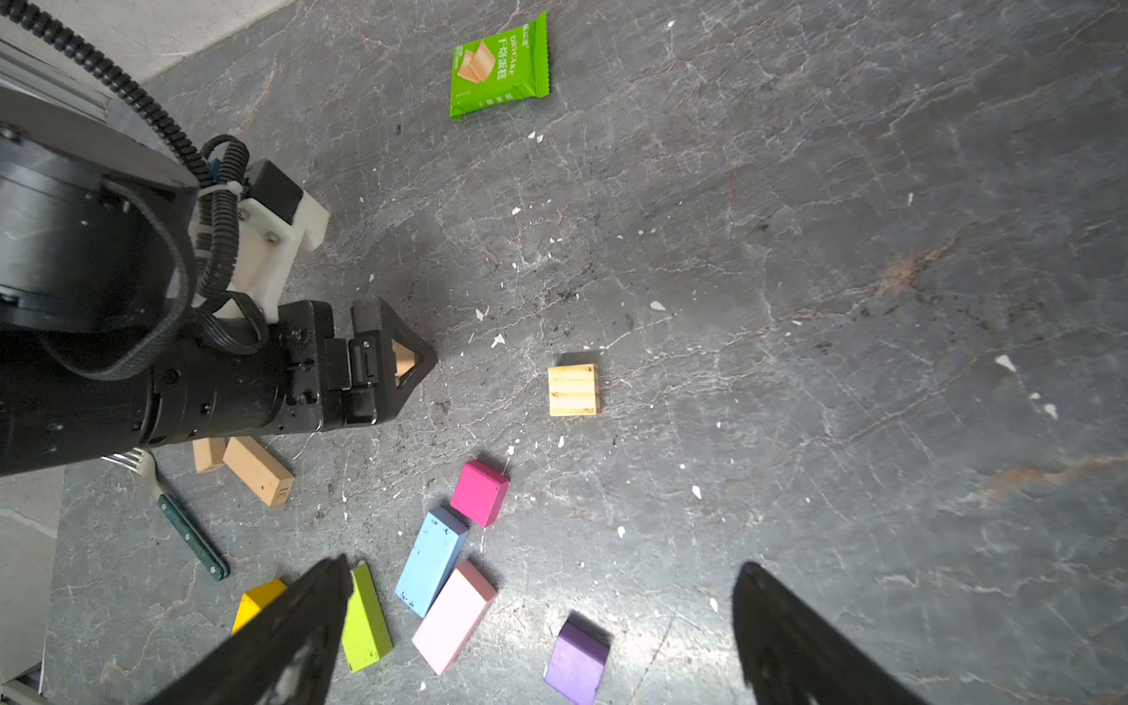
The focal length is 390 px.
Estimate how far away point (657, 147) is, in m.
0.255
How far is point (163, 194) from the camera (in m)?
0.142
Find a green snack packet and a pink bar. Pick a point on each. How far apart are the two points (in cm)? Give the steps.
Green snack packet: pixel (499, 64), depth ≈ 28.8 cm
Pink bar: pixel (467, 593), depth ≈ 25.5 cm
Offset in the image plane ≈ 34.5 cm
Depth offset = 28.8 - 25.5 = 3.3 cm
Total distance = √(offset in the image plane² + depth offset²) = √(34.5² + 3.3²) = 34.7 cm
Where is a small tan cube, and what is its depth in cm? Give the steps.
Pixel: (573, 383)
Edges: (549, 391), (598, 389)
Size in the image = √((598 - 549)² + (391 - 389)²) = 49 px
Actual size ≈ 3.1 cm
Depth = focal length · actual size / size in the image = 390 · 3.1 / 49 = 24.7 cm
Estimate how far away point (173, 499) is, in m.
0.393
